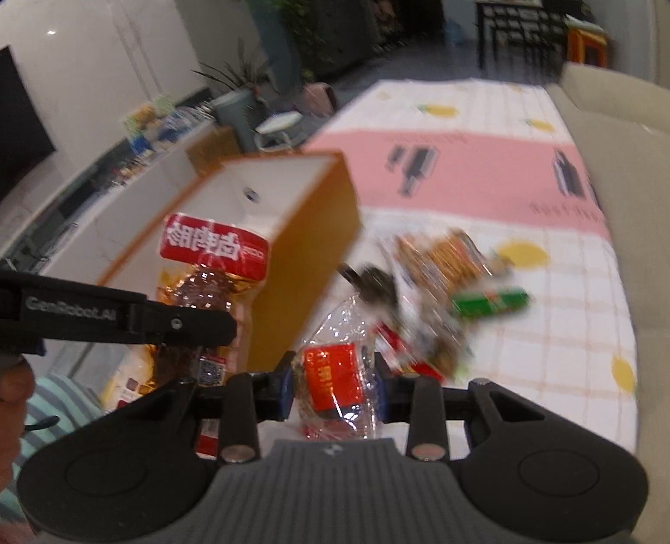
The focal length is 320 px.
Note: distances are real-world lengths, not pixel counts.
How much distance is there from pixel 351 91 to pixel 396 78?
49.1 cm

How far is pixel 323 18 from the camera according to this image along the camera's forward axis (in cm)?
233.0

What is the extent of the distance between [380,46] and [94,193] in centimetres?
394.7

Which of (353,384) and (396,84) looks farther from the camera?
(396,84)

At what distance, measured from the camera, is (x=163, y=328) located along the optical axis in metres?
0.121

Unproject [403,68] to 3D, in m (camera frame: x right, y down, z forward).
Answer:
(0.689, -2.053, 2.763)

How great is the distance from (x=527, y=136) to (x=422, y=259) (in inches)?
17.24

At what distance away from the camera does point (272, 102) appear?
2479 millimetres

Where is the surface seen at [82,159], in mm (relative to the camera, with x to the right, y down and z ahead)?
(-1309, -599, 1235)

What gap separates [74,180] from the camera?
4.076 feet

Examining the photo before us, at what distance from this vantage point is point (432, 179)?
19.11 inches

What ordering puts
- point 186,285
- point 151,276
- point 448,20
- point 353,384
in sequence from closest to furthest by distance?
point 353,384
point 186,285
point 151,276
point 448,20

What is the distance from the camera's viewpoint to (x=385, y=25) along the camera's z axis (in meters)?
3.840

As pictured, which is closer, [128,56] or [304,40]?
[128,56]

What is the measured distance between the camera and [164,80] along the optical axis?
5.078 ft

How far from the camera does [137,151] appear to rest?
1.507 meters

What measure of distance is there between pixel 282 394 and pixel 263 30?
116.84 inches

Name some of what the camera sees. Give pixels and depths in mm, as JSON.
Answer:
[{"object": "red label", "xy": [335, 376], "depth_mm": 115}, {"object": "checked mat", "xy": [556, 316], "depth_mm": 270}]
